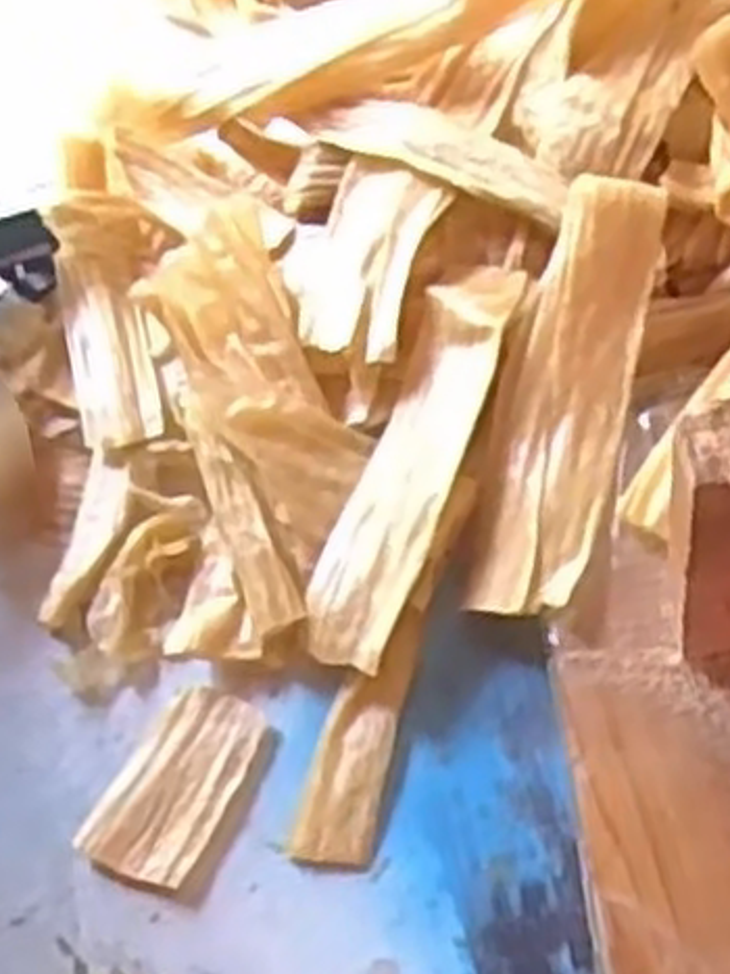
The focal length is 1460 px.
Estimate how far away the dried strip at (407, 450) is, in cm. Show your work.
Edges: (488, 268), (330, 665)
Physical size ≈ 10.1 cm
Size in the image = √((488 - 330)² + (665 - 268)²) = 427 px
Distance from the camera = focal length × physical size / size in the image = 1460 × 10.1 / 427 = 34.5 cm
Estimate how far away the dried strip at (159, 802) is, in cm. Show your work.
Edges: (240, 698), (118, 878)
Physical size ≈ 5.0 cm
Size in the image = √((240 - 118)² + (878 - 698)²) = 217 px
Distance from the camera = focal length × physical size / size in the image = 1460 × 5.0 / 217 = 33.6 cm
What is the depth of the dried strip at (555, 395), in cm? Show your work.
Edges: (607, 177), (516, 616)
Physical size ≈ 10.6 cm
Size in the image = √((607 - 516)² + (616 - 177)²) = 448 px
Distance from the camera = focal length × physical size / size in the image = 1460 × 10.6 / 448 = 34.5 cm
